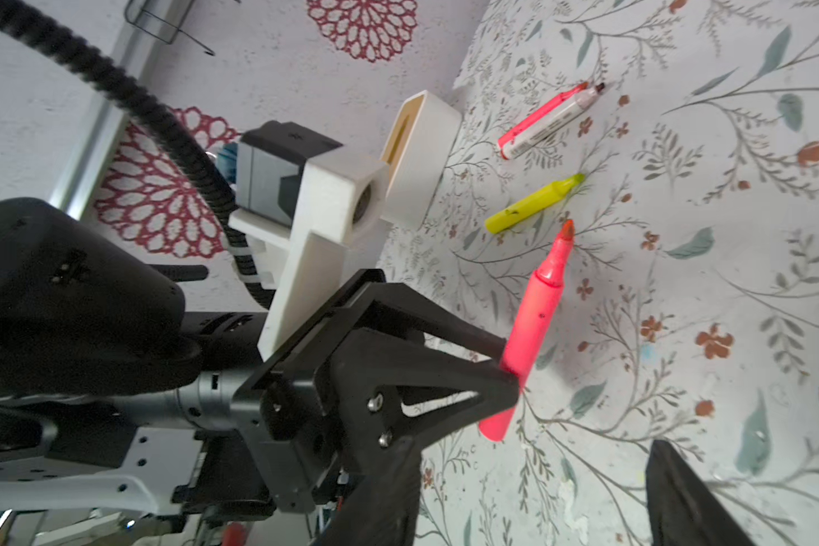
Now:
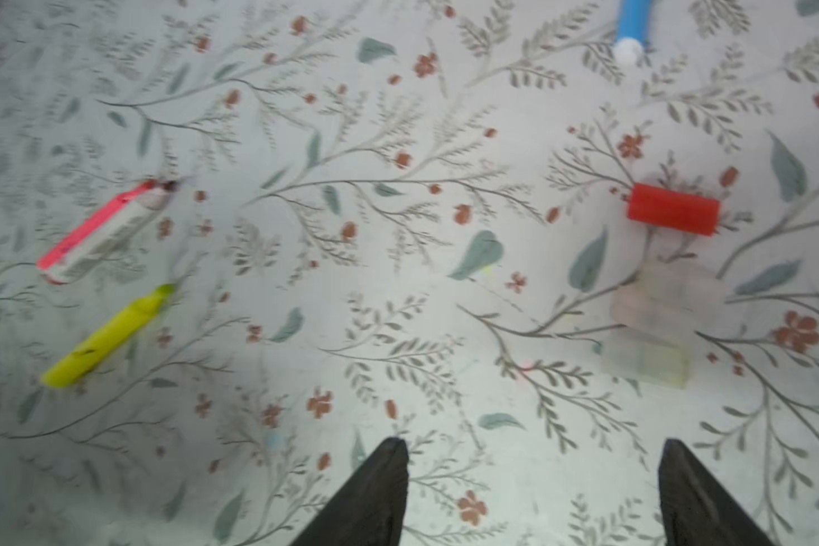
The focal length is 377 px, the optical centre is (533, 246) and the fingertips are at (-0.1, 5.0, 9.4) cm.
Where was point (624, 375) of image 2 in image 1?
out of view
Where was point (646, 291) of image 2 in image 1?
out of view
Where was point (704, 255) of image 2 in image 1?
out of view
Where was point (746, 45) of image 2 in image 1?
out of view
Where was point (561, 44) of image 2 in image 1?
out of view
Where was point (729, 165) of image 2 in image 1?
out of view
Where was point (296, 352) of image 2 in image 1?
[694, 275]
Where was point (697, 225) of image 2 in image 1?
out of view
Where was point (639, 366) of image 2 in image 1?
out of view
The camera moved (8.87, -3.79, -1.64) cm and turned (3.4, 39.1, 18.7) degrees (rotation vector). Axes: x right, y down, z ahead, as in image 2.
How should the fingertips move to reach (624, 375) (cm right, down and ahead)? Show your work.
In image 1: out of view, so can't triangulate
Depth by eye ≈ 16.5 cm
Right of the camera ≈ 4.0 cm
Down from the camera ≈ 5.3 cm
Offset = (right, down, depth) − fingertips = (4.0, 5.3, 16.5) − (-0.1, 5.0, 9.4) = (4.1, 0.3, 7.1) cm
If I closed now, would that point be between the fingertips? no
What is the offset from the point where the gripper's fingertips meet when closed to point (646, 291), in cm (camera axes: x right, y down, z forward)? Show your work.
In image 1: out of view, so can't triangulate
Depth by eye ≈ 16.7 cm
Right of the camera = (x − centre x) × depth / focal length = (646 − 533) × 16.7 / 377 = 5.0 cm
Down from the camera = (y − centre y) × depth / focal length = (291 − 246) × 16.7 / 377 = 2.0 cm
Offset = (right, down, depth) − fingertips = (5.0, 2.0, 16.7) − (-0.1, 5.0, 9.4) = (5.1, -3.0, 7.3) cm
If I closed now, would that point be between the fingertips? no
